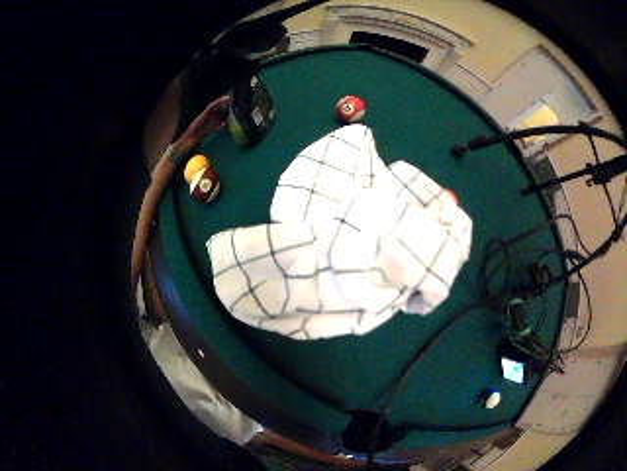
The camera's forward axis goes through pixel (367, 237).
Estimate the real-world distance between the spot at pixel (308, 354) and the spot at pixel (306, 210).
Approximately 192mm.
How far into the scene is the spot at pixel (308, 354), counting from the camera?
Approximately 168mm.
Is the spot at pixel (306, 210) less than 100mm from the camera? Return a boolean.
False
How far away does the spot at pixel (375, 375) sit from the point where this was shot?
Approximately 178mm.
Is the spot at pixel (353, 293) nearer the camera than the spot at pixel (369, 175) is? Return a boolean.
True
